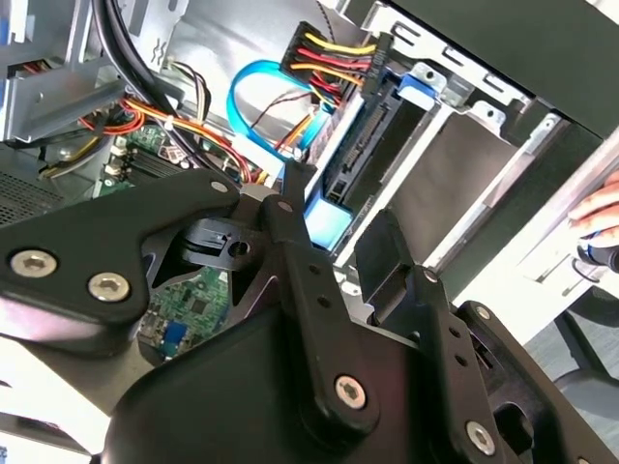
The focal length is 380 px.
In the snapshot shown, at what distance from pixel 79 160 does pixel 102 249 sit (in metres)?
0.314

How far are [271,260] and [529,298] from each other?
43.6cm

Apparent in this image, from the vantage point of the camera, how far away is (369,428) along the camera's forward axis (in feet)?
0.199

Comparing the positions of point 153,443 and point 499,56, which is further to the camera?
point 499,56

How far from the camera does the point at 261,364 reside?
2.75 inches

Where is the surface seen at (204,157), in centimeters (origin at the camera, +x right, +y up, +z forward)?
(-7.6, 5.3, 28.0)

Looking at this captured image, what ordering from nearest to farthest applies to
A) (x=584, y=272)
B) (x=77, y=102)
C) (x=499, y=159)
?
(x=499, y=159), (x=77, y=102), (x=584, y=272)

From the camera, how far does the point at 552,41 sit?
0.495ft

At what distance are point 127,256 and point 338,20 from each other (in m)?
0.282

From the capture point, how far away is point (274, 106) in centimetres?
33.5

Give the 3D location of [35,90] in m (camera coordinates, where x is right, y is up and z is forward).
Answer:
(-0.141, 0.072, 0.195)

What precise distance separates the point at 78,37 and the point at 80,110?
0.050 metres

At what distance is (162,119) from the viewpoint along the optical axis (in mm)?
239

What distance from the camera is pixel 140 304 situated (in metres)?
0.066

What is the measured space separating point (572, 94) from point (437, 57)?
0.060m

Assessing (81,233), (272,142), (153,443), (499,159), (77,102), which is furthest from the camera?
(272,142)

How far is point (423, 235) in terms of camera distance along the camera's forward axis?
0.279m

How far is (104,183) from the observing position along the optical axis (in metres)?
0.358

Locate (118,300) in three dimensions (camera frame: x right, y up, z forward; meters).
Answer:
(-0.032, -0.012, 0.065)

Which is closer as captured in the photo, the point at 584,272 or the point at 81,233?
the point at 81,233

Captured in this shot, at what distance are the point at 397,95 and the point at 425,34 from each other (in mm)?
33

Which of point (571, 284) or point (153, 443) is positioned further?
point (571, 284)

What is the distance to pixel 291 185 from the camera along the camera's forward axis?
0.441 ft
